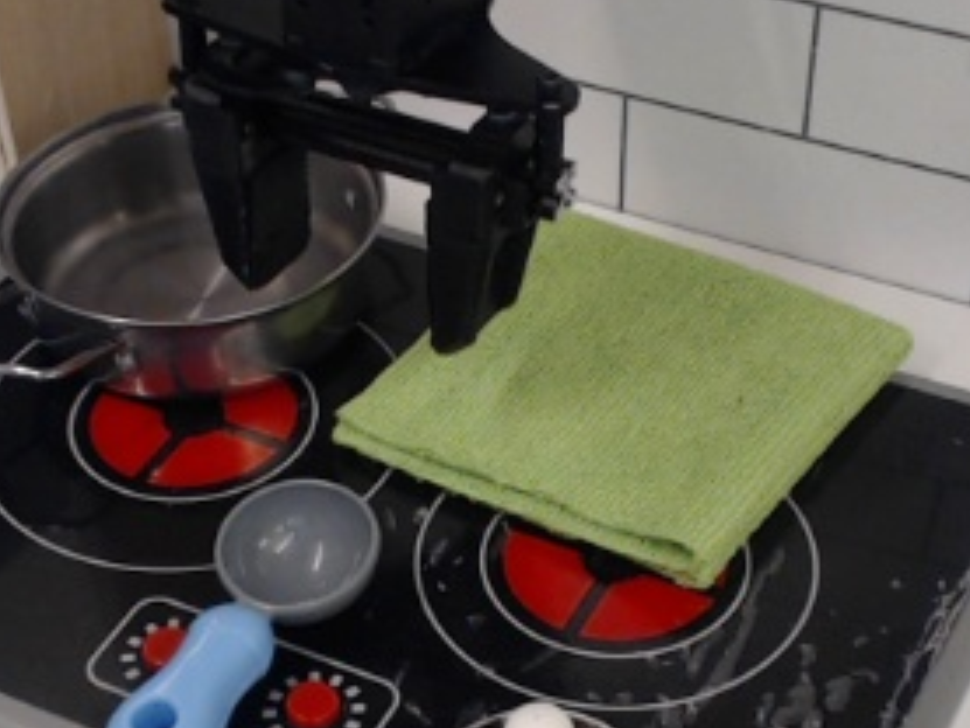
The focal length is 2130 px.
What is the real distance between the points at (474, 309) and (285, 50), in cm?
6.9
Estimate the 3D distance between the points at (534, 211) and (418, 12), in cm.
4.8
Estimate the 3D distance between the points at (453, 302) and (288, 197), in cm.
6.1
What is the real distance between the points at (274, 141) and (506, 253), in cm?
6.1
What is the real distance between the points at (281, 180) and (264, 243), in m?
0.01
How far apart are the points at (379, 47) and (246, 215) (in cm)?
6.5
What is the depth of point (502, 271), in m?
0.49
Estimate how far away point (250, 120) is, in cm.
48.0
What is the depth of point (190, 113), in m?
0.48
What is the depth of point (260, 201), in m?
0.50
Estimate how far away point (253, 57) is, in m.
0.48
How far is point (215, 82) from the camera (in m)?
0.48
